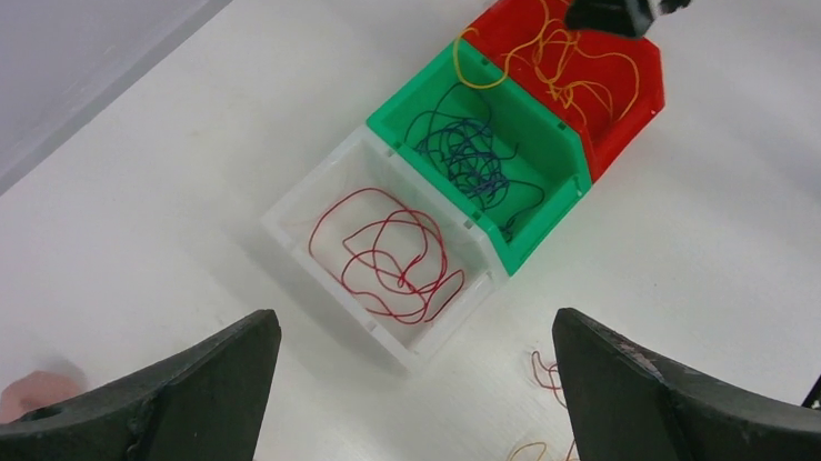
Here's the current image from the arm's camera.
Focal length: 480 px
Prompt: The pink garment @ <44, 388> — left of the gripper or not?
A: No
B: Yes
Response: B

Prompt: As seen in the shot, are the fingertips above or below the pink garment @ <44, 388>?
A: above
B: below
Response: A

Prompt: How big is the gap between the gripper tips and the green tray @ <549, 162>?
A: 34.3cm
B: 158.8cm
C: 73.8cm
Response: A

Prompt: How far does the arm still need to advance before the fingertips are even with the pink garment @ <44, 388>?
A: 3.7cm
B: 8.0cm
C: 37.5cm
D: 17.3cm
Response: B

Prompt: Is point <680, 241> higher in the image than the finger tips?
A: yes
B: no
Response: A

